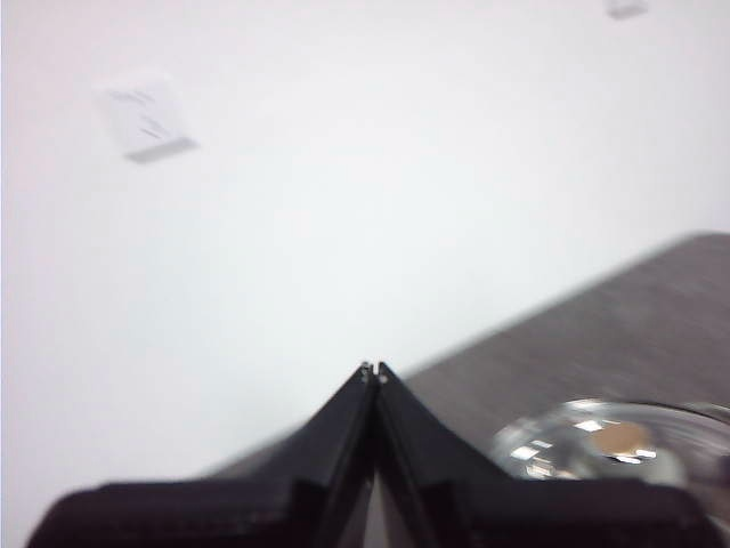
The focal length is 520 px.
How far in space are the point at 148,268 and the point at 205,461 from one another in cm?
33.2

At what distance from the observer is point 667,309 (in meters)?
0.86

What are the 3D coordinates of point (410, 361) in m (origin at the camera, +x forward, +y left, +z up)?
(0.940, -0.066, -0.157)

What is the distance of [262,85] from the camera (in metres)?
0.71

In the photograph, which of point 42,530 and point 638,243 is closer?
point 42,530

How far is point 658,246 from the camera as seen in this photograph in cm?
109.9

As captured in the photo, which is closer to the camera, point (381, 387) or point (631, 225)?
point (381, 387)

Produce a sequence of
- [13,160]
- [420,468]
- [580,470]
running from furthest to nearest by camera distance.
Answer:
[13,160] → [580,470] → [420,468]

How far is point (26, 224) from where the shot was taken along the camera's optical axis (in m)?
0.65

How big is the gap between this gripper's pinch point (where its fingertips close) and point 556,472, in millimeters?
404

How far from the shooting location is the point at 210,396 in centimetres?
81.3

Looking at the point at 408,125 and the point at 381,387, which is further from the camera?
the point at 408,125

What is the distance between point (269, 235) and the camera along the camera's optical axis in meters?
0.78

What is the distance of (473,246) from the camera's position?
92.5cm

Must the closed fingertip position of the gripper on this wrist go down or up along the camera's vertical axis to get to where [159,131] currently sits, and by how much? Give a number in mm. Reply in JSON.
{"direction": "up", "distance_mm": 213}

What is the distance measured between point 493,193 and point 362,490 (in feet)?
2.78

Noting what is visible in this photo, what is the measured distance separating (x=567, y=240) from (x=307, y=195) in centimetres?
52.5

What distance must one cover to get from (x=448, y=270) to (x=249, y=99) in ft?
1.43

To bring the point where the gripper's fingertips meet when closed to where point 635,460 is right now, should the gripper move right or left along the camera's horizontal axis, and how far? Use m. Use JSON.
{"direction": "right", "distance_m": 0.180}

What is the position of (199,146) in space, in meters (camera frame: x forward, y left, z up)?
(0.703, 0.236, 0.174)

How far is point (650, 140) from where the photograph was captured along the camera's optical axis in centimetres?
101.0

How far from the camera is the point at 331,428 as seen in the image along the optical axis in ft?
0.31

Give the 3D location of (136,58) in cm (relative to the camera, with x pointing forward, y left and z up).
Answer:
(64.3, 29.3, 26.7)

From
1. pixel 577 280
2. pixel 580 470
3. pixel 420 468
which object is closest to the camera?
pixel 420 468

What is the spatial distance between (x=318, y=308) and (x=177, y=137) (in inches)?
13.05

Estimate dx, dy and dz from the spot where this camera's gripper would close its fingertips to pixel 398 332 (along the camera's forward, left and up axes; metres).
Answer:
(0.784, -0.044, -0.076)

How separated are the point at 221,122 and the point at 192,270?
21.1 centimetres
